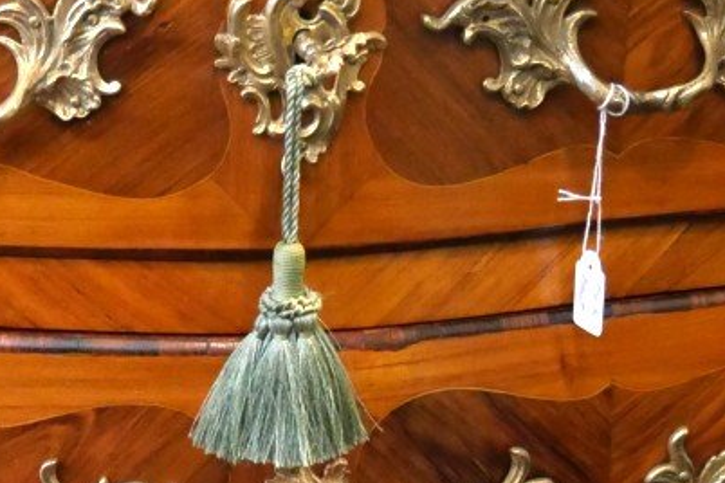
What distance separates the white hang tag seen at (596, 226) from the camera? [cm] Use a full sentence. The camera's distance to the white hang tag seen at (596, 226) comes out to 191 cm.
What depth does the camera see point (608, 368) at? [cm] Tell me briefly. The camera is separated from point (608, 368) by 196 cm.
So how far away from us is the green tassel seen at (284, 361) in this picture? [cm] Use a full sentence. From the lens, the green tassel seen at (284, 361) is about 183 cm away.
